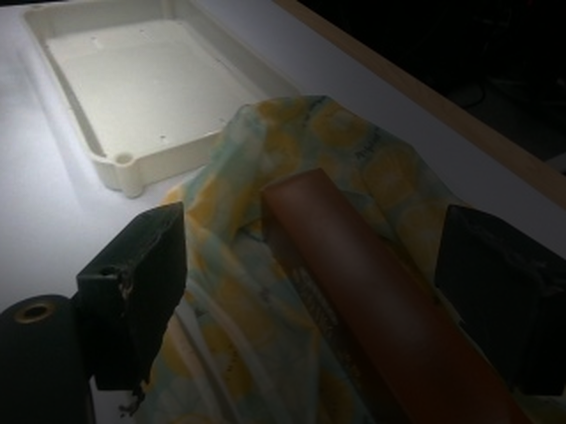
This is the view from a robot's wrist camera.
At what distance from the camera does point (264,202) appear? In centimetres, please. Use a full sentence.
From the viewpoint of this photo, point (264,202) is 26.0 cm away.

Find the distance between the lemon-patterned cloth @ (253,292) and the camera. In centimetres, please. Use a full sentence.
The distance between the camera and the lemon-patterned cloth @ (253,292) comes out to 18.9 cm.

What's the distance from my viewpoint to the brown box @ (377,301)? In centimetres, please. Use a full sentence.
The brown box @ (377,301) appears at a camera distance of 20.8 cm.

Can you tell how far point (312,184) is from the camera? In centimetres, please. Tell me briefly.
The range from the camera to point (312,184) is 26.1 cm.

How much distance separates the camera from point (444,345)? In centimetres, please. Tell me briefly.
The image puts point (444,345) at a depth of 19.4 cm.

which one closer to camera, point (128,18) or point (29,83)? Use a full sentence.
Comparing point (128,18) and point (29,83), the smaller distance from the camera belongs to point (29,83).

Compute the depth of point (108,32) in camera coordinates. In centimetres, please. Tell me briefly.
The z-distance from the camera to point (108,32) is 49.8 cm.

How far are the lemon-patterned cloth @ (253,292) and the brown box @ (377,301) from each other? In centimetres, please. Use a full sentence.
distance from the lemon-patterned cloth @ (253,292) to the brown box @ (377,301) is roughly 6.9 cm

